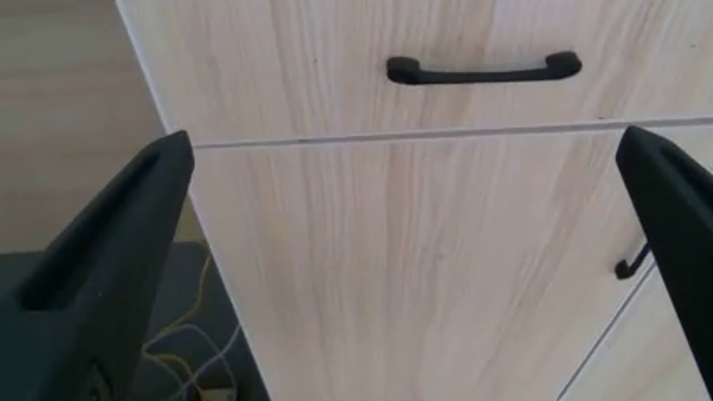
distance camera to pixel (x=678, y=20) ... 0.363 metres
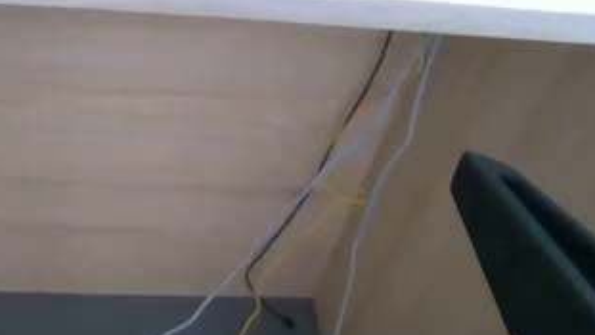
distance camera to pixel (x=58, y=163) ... 0.952 metres
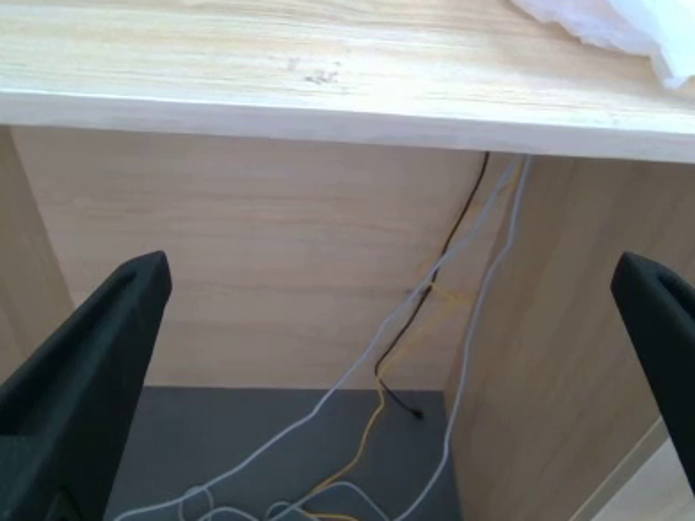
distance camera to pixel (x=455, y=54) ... 0.358 metres
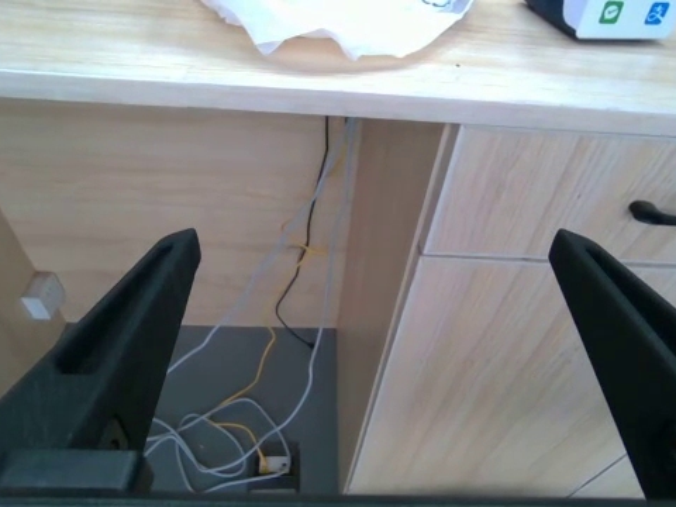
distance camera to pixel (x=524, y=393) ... 0.591 metres
